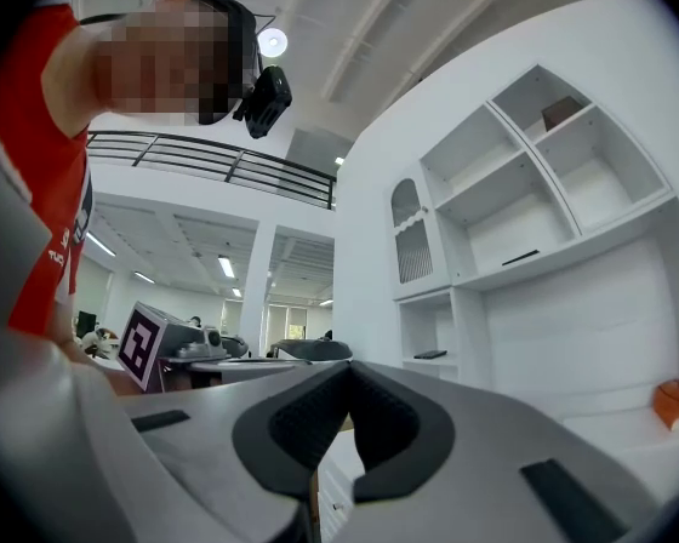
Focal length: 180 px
### Between pixel x=479, y=137 and pixel x=308, y=327, which is at greater depth?
[a] pixel x=479, y=137
[b] pixel x=308, y=327
b

### I'd like the distance from the camera to pixel x=268, y=255.
[a] 0.41 m
[b] 1.87 m
[c] 0.88 m
[d] 3.96 m
b

### What's the camera's distance to pixel x=245, y=154?
[a] 4.77 m
[b] 2.28 m
b

### I'd like the distance from the camera to pixel x=320, y=141.
[a] 5.05 m
[b] 12.74 m
[c] 8.02 m
[d] 3.18 m
d

### I'd like the distance from the camera to pixel x=324, y=131.
[a] 6.56 m
[b] 3.18 m
[c] 4.57 m
b

### If I'm looking through this camera, how far away is pixel x=290, y=143?
[a] 1.77 m
[b] 2.84 m
b

### Work out how far pixel x=245, y=154 is from pixel x=324, y=131.
[a] 1.81 m
[b] 8.42 m
[c] 3.02 m
[d] 5.04 m
a

